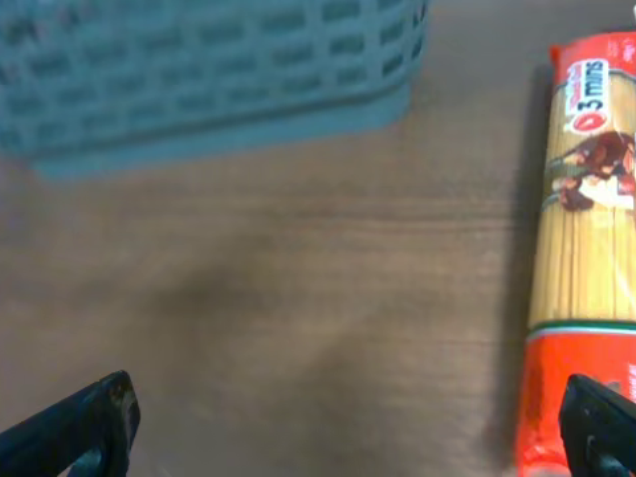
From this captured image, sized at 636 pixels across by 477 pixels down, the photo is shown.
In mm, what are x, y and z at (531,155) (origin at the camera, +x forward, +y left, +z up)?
(280, -145, 56)

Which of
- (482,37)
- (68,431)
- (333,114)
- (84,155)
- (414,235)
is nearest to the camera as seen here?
(68,431)

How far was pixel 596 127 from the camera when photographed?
231 millimetres

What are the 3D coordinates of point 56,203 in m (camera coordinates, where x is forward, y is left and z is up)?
(0.355, 0.207, 0.028)

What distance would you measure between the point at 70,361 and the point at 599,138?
12.84 inches

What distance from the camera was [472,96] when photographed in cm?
33.2

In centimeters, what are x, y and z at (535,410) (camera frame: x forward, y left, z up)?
(16.6, -8.8, -6.9)

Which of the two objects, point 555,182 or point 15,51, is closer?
point 555,182

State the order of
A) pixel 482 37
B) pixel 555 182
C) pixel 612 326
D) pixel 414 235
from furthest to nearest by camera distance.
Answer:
pixel 482 37 → pixel 414 235 → pixel 555 182 → pixel 612 326

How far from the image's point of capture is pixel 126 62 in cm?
27.3

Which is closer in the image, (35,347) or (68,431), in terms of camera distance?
(68,431)

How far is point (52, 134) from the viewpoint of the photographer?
0.327 metres

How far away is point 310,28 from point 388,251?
140mm

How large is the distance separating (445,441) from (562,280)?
9.1 centimetres

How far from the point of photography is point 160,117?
0.313m

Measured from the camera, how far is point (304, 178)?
313mm

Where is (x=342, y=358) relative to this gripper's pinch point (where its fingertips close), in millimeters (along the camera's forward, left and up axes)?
(129, -6, -28)

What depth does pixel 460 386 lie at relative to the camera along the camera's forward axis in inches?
7.92

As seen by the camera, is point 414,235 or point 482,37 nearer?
point 414,235

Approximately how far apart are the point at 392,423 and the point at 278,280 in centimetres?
10.6

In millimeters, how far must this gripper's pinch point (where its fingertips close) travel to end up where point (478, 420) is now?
126

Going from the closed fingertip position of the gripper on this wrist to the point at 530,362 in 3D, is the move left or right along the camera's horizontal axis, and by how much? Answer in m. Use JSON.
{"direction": "right", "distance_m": 0.087}

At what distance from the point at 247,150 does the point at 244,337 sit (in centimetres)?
16.2

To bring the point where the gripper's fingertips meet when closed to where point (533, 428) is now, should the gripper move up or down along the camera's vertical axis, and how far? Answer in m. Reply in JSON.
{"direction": "down", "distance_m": 0.040}

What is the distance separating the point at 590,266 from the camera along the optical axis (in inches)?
7.29

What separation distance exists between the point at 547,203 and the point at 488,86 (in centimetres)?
15.4

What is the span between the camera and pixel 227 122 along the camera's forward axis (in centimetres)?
32.0
